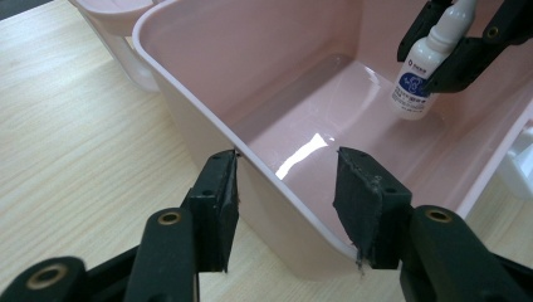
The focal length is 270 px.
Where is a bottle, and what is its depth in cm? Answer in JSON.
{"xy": [411, 101], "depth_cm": 19.8}
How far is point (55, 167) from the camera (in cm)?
23.1
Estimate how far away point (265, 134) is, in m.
0.247
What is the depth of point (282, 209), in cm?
9.4
